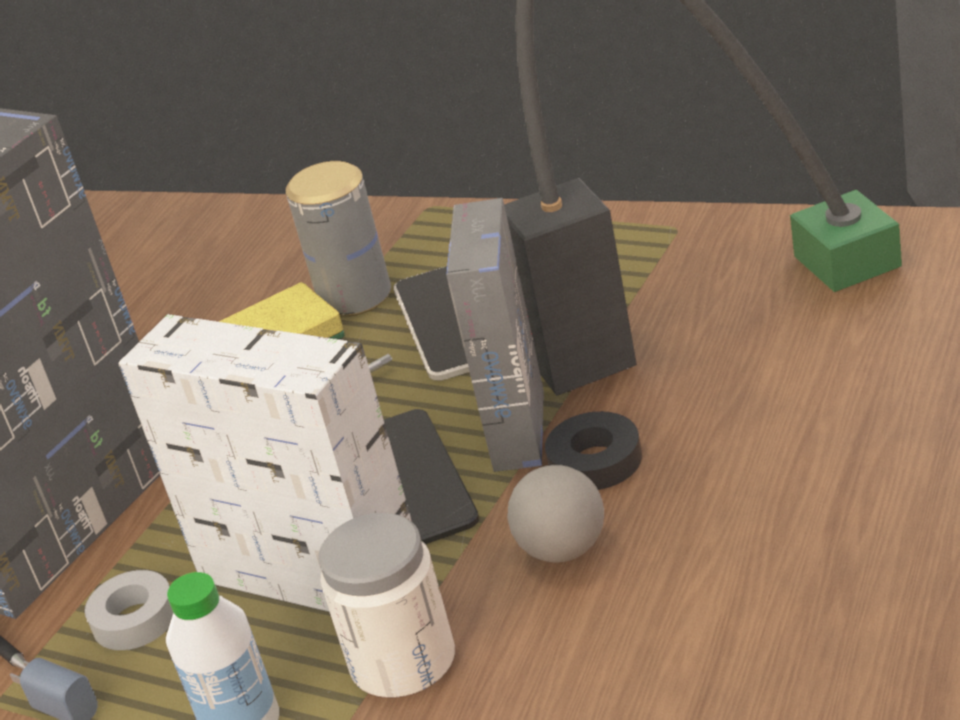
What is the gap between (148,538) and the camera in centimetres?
134.8

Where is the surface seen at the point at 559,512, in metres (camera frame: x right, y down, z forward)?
(0.053, 0.103, 1.196)

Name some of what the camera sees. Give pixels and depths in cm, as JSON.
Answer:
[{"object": "plug", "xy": [57, 690], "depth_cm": 117.6}]

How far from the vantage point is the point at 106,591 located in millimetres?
1275

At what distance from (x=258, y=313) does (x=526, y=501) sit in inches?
16.45

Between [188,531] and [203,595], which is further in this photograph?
[188,531]

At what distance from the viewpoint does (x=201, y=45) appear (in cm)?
403.6

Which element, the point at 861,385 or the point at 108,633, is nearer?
the point at 108,633

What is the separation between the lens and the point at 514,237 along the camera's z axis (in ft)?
4.386

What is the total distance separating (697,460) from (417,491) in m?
0.208

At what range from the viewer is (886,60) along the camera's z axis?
11.008 ft

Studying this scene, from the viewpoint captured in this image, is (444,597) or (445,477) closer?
(444,597)

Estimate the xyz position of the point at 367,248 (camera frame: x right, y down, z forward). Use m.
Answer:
(-0.096, -0.095, 1.518)

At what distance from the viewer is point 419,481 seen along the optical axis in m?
1.328

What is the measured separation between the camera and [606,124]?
11.025ft

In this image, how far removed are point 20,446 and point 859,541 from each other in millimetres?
593

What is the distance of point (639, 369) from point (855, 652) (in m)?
0.355

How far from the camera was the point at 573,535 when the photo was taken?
1200 millimetres
